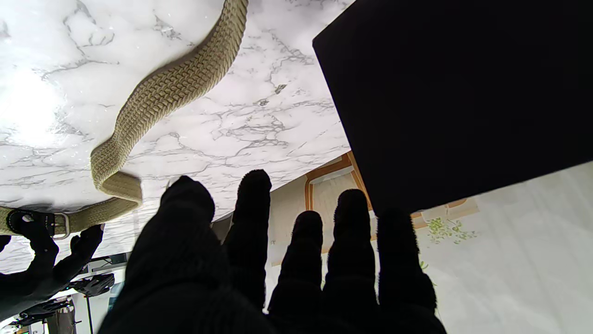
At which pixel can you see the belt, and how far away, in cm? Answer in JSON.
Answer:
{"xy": [176, 88], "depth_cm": 18.7}

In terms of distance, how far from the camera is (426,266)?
47.9cm

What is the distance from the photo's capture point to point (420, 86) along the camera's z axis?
0.145 metres

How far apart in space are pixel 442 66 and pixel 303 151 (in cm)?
30.3

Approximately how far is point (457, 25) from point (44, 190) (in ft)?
1.415

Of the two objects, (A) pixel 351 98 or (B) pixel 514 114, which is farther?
(A) pixel 351 98

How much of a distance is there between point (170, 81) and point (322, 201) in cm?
49.8

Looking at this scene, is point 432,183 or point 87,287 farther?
point 87,287

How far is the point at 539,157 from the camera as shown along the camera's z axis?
4.52 inches

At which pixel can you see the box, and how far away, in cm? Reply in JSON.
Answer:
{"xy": [463, 93], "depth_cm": 13.2}

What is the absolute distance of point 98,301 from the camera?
106.09 inches

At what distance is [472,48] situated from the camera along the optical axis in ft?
0.425

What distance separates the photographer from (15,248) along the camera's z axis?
1.594 ft

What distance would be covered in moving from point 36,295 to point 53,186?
15.4cm

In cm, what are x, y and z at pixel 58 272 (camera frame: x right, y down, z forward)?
(-32.5, 13.3, 34.7)

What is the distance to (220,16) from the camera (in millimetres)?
155

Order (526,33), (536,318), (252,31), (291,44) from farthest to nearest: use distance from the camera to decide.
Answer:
(536,318) → (291,44) → (252,31) → (526,33)

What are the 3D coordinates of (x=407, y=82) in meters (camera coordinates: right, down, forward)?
(0.069, -0.056, 0.150)

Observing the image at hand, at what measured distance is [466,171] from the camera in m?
0.133
